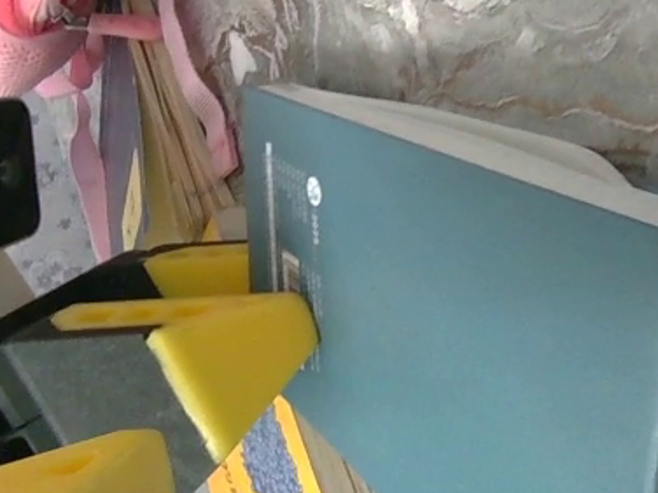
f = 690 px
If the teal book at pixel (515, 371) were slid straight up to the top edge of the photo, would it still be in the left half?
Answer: no
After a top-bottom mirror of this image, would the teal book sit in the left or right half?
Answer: right
